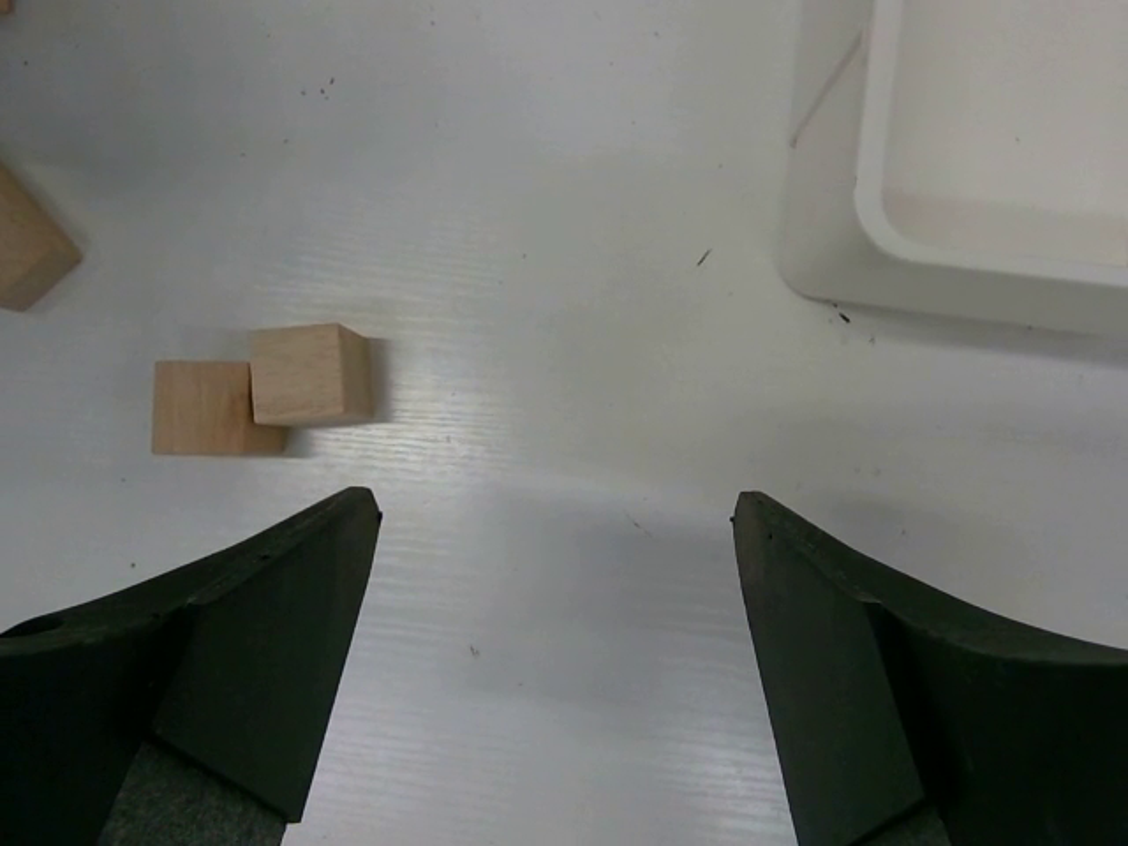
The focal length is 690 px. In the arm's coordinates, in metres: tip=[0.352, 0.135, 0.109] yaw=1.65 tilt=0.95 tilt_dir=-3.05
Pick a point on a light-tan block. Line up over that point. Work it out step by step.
Light-tan block: at (37, 251)
Spot straight below the gripper: (571, 493)
Gap right in the picture ≈ -0.181 m
Gap up in the picture ≈ 0.082 m
Picture right, in the arm's axes = (cos(yaw), sin(yaw)) = (cos(1.65), sin(1.65)) = (-0.079, 0.997)
Picture up, in the arm's axes = (-sin(yaw), cos(yaw)) = (-0.997, -0.079)
Move = gap right * picture right + gap up * picture up = -0.181 * (-0.079, 0.997) + 0.082 * (-0.997, -0.079) = (-0.067, -0.187) m
Goal = tip + move = (0.352, 0.135) + (-0.067, -0.187) = (0.285, -0.052) m
Length of the move = sqrt((-0.067)^2 + (-0.187)^2) = 0.199 m
Lined up before moving (within 0.02 m)? 0.199 >= 0.02, so no
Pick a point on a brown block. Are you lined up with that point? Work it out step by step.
Brown block: at (201, 397)
Spot straight below the gripper: (571, 493)
Gap right in the picture ≈ -0.115 m
Gap up in the picture ≈ 0.030 m
Picture right, in the arm's axes = (cos(yaw), sin(yaw)) = (cos(1.65), sin(1.65)) = (-0.079, 0.997)
Picture up, in the arm's axes = (-sin(yaw), cos(yaw)) = (-0.997, -0.079)
Move = gap right * picture right + gap up * picture up = -0.115 * (-0.079, 0.997) + 0.030 * (-0.997, -0.079) = (-0.021, -0.117) m
Goal = tip + move = (0.352, 0.135) + (-0.021, -0.117) = (0.331, 0.018) m
Length of the move = sqrt((-0.021)^2 + (-0.117)^2) = 0.119 m
Lined up (within 0.02 m)? 0.119 >= 0.02, so no
